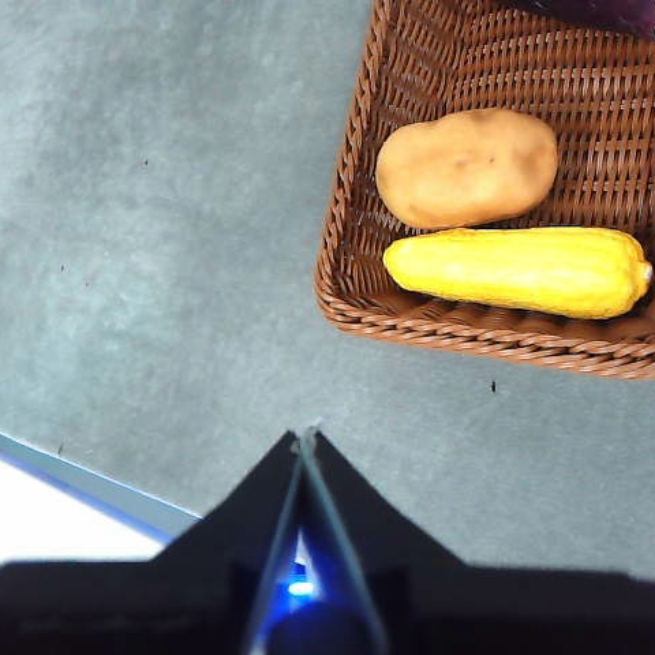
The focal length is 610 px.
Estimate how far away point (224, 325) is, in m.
0.439
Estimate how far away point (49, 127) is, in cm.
58.9
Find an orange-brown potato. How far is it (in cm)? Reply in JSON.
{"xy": [474, 167], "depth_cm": 29.9}
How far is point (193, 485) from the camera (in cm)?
42.5
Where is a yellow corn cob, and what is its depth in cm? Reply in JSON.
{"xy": [571, 272], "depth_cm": 28.4}
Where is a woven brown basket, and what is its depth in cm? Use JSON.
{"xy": [642, 112], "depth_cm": 32.4}
